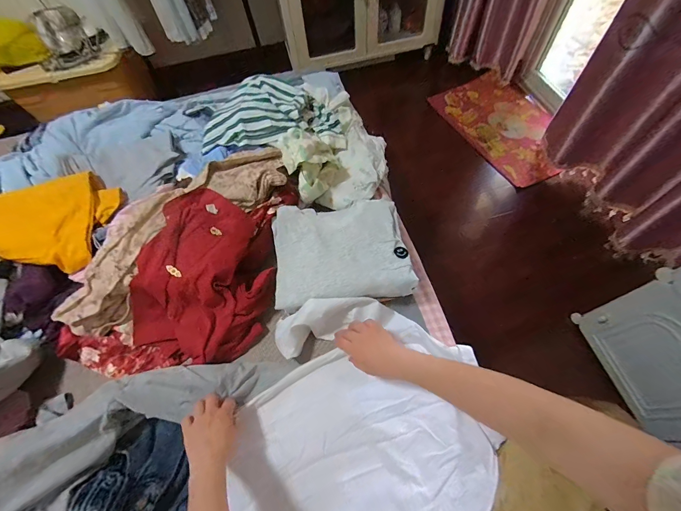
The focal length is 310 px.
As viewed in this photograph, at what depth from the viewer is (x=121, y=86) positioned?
1621 millimetres

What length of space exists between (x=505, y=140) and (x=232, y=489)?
5.635 feet

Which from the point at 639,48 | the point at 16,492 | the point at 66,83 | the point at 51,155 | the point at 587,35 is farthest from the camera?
the point at 587,35

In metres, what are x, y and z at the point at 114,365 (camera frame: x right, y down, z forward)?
(-0.472, 0.231, 0.638)

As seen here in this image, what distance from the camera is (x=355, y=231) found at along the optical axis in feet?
2.212

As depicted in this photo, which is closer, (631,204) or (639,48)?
(639,48)

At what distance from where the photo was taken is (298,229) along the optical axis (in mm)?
678

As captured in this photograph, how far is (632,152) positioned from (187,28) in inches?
77.43

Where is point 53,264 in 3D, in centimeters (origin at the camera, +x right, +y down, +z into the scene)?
(-63.2, 2.0, 67.4)

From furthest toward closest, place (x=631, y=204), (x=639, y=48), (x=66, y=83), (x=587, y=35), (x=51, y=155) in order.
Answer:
(x=587, y=35) > (x=66, y=83) > (x=631, y=204) > (x=639, y=48) > (x=51, y=155)

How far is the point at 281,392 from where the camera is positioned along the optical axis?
57.5cm

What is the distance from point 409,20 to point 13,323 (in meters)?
2.179

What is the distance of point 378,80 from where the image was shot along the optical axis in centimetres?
206.6

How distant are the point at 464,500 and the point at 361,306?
0.335m

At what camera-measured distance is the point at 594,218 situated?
4.500 feet

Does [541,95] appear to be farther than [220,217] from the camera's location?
Yes

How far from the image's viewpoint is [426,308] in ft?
2.171

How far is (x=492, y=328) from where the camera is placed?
68.45 inches

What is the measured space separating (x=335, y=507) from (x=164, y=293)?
49.5 centimetres

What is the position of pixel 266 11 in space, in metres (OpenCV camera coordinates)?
(-0.399, -1.317, 1.657)

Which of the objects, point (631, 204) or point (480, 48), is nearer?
point (631, 204)

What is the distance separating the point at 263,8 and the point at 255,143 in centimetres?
133.0

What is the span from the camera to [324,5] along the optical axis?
5.205 ft
